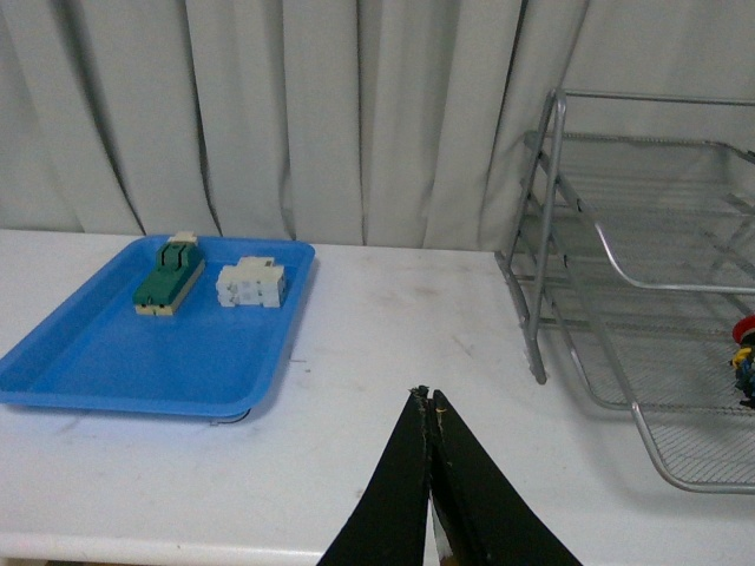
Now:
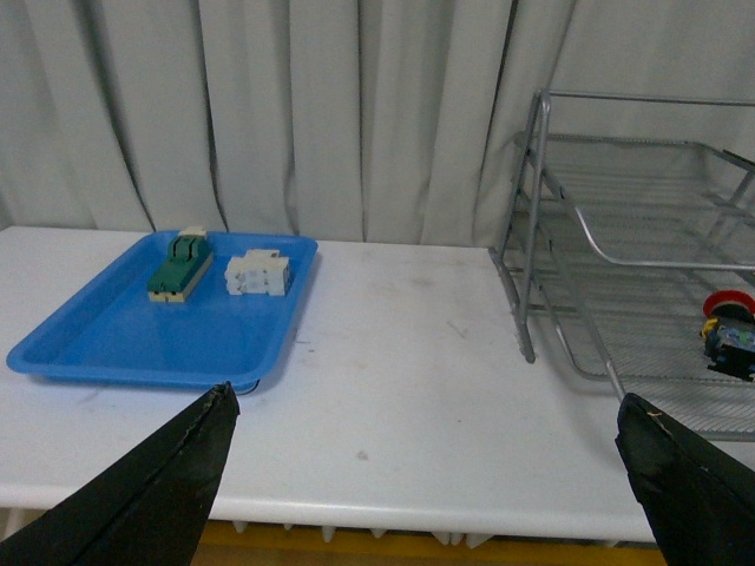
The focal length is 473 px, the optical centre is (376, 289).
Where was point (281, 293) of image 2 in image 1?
[276, 304]
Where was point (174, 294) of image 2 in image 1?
[162, 307]
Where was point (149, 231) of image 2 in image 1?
[138, 235]
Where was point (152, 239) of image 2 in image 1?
[141, 245]
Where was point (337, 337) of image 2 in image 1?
[335, 355]
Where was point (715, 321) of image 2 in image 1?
[748, 351]
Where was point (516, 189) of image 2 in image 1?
[526, 193]
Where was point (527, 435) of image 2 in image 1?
[539, 469]
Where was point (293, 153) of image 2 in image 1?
[288, 154]
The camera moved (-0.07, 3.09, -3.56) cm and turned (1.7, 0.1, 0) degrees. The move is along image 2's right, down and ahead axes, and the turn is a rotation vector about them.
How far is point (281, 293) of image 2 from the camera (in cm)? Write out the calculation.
Same point in image 1: (276, 304)
Lens distortion: small
With the camera's turn undone = (276, 304) rotated by (-1.7, -0.1, 0) degrees = (275, 318)
Disparity in y = 318 − 293 = 25 px
Pixels from centre = 318 − 289 = 29 px
Depth = (focal length × move down − pixels from centre × move ahead) / disparity = (473 × 3.09 − 29 × (-3.56)) / 25 = (1461.57 − (-103.24)) / 25 = 1564.81 / 25 = 62.6 cm
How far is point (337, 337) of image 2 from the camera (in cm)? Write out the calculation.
Same point in image 1: (335, 355)
Lens distortion: small
With the camera's turn undone = (335, 355) rotated by (-1.7, -0.1, 0) degrees = (334, 369)
Disparity in y = 369 − 337 = 32 px
Pixels from centre = 369 − 289 = 80 px
Depth = (focal length × move down − pixels from centre × move ahead) / disparity = (473 × 3.09 − 80 × (-3.56)) / 32 = (1461.57 − (-284.8)) / 32 = 1746.37 / 32 = 54.6 cm
